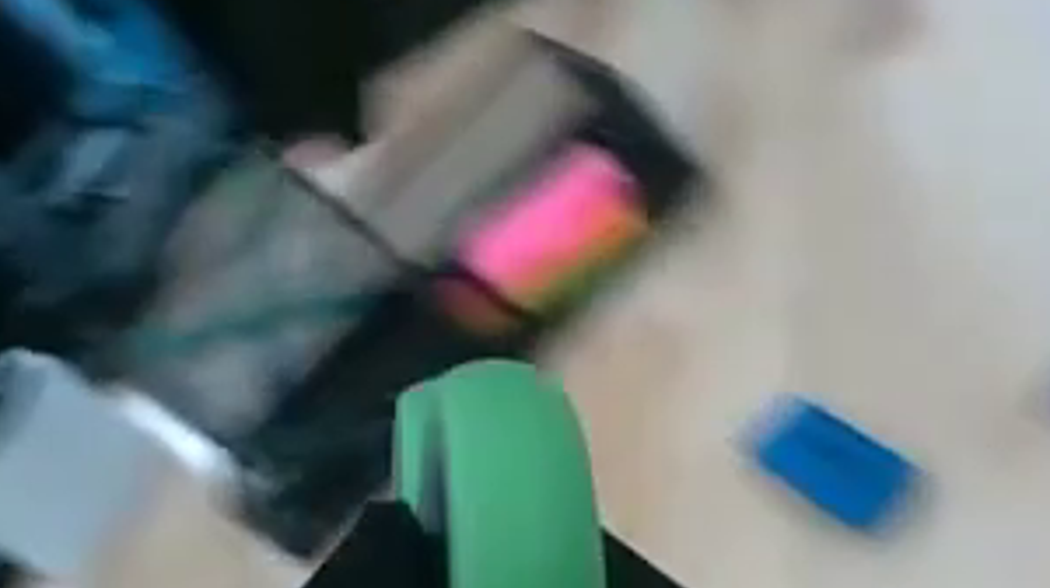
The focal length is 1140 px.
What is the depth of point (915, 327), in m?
0.30
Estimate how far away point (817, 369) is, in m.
0.32
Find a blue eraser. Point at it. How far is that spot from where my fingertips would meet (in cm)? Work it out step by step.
Where the fingertips would meet: pixel (481, 560), depth ~ 11.0 cm
Blue eraser: pixel (824, 456), depth ~ 28.9 cm
Forward = object depth - fingertip depth = 28.9 - 11.0 = 17.9 cm
Right of the fingertips ~ 10.4 cm
Down from the fingertips ~ 0.5 cm
Straight-line distance = sqrt(forward**2 + right**2 + down**2) = sqrt(17.9**2 + 10.4**2 + 0.5**2) = 20.7 cm
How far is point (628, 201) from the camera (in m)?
0.41
